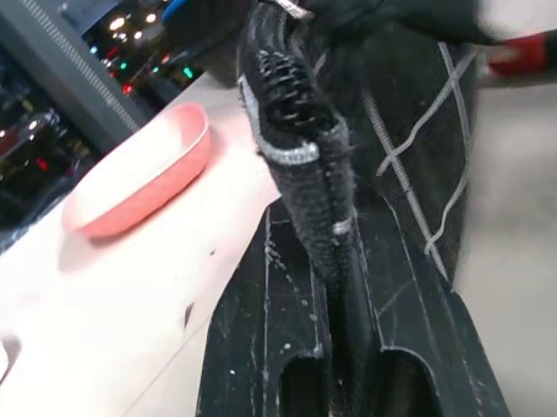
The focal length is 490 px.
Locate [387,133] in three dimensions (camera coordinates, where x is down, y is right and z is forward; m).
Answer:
(-0.017, 0.024, 0.108)

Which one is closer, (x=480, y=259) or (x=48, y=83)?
(x=480, y=259)

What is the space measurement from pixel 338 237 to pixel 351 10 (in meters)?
0.047

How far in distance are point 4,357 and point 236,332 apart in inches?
12.76

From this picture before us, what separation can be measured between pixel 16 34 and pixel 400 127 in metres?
0.721

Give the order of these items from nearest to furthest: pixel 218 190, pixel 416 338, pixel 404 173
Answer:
pixel 416 338, pixel 404 173, pixel 218 190

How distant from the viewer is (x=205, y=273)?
0.955ft

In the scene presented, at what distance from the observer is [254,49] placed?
71 millimetres

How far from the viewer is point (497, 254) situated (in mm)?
174

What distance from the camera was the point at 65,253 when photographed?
469 mm

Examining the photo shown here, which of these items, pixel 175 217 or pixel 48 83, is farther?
pixel 48 83

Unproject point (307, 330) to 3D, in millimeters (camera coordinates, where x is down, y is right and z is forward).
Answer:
(15, 4, 61)

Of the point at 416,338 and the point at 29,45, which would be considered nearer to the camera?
the point at 416,338

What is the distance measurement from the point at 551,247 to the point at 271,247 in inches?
5.13

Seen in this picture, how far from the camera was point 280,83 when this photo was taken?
65mm

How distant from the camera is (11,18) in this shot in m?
0.644

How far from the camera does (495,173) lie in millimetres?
203

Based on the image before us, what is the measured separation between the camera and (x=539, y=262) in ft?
0.532

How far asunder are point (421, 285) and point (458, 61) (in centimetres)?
7.8

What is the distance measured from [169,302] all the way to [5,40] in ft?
1.980

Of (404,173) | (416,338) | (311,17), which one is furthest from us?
(404,173)

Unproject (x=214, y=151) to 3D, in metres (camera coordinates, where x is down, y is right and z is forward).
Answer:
(-0.053, -0.058, 0.436)

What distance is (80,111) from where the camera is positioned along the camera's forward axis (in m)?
0.791
